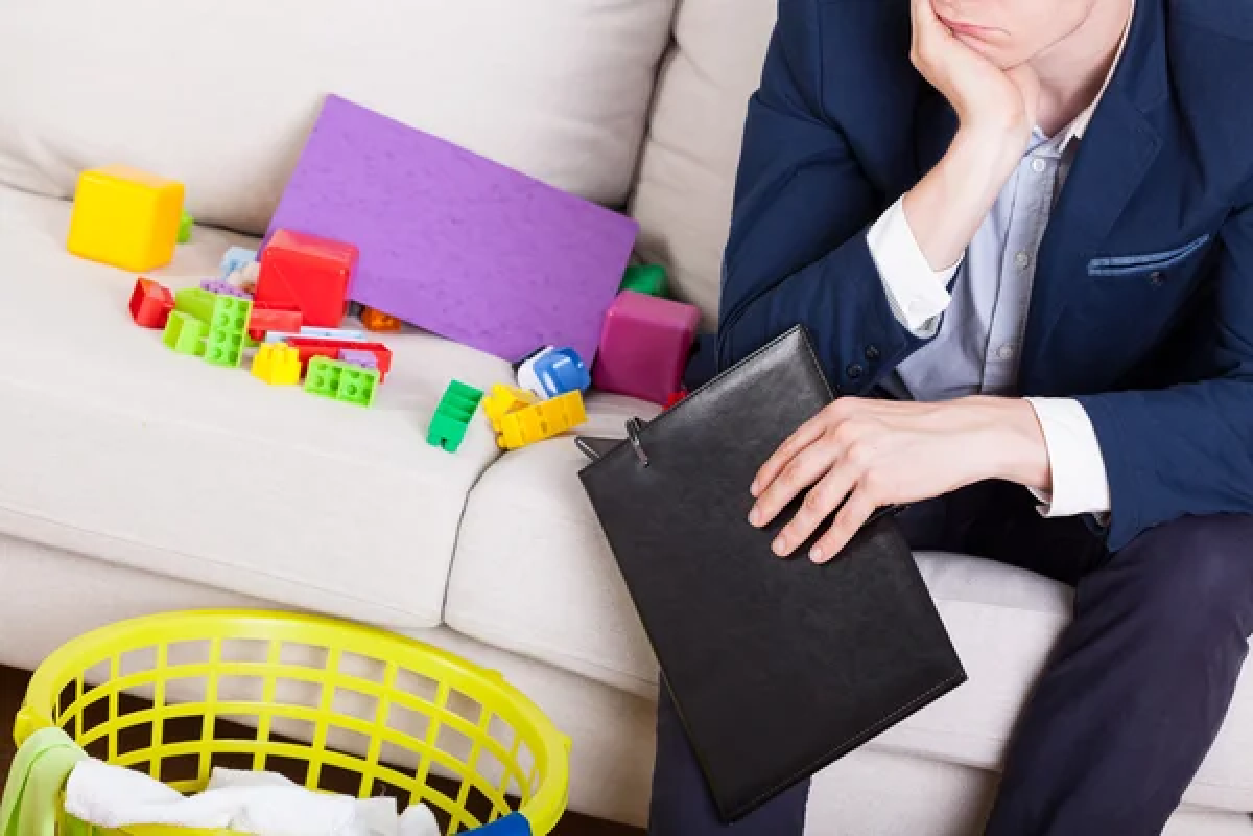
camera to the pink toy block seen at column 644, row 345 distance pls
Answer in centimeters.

about 253.2cm

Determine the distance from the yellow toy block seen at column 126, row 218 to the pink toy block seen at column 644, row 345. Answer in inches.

about 20.4in

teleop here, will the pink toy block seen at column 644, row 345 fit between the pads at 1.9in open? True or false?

false

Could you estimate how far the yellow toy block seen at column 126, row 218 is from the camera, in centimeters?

about 252.1cm

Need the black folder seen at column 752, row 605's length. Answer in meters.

about 0.313m

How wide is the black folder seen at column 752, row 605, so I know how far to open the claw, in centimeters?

about 21.8cm

